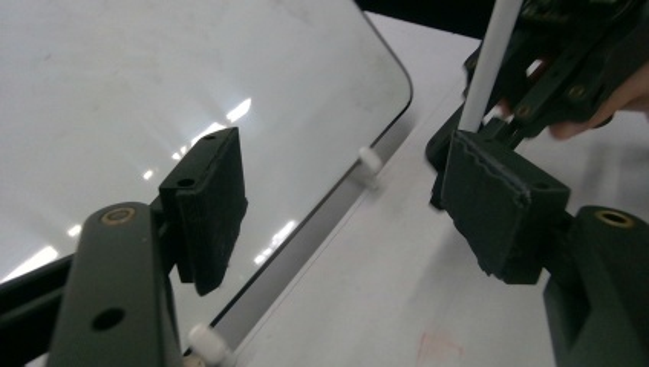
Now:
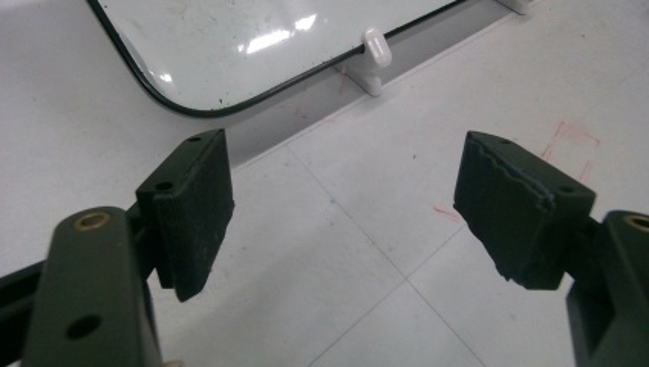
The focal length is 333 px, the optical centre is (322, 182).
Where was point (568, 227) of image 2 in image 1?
on the gripper
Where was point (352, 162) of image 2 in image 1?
out of view
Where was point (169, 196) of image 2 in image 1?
on the gripper
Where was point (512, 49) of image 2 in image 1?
[368, 241]
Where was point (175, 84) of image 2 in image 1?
out of view
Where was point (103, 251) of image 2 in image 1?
on the gripper
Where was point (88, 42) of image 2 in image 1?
out of view
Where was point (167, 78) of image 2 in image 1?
out of view
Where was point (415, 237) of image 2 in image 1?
out of view
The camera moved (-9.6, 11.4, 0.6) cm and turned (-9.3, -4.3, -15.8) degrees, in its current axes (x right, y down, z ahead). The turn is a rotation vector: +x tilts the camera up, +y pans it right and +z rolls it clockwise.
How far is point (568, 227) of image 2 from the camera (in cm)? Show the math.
Same point in image 1: it moves with the camera, so can't triangulate
Estimated depth ≈ 7.3 cm
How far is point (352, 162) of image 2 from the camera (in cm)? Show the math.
Same point in image 1: out of view, so can't triangulate
Estimated depth ≈ 17.8 cm
